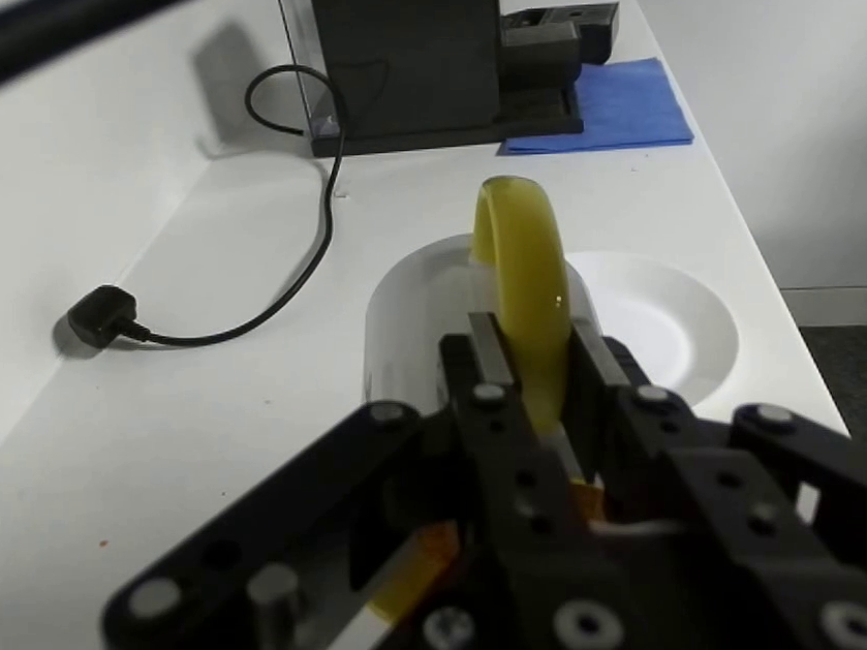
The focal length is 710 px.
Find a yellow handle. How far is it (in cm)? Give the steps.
Pixel: (517, 238)
Edge pixels: (498, 311), (568, 294)
Apparent size = √((568 - 498)² + (311 - 294)²) = 72 px
Real size ≈ 1.6 cm
Distance = focal length × real size / apparent size = 710 × 1.6 / 72 = 15.8 cm
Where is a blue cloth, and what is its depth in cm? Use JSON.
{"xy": [631, 114], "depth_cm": 80.4}
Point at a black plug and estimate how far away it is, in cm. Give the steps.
Pixel: (103, 315)
Edge pixels: (75, 335), (133, 296)
Apparent size = √((133 - 75)² + (335 - 296)²) = 70 px
Real size ≈ 5.4 cm
Distance = focal length × real size / apparent size = 710 × 5.4 / 70 = 54.8 cm
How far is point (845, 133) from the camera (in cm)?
142.4
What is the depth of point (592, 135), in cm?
77.8
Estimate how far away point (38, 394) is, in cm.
56.8
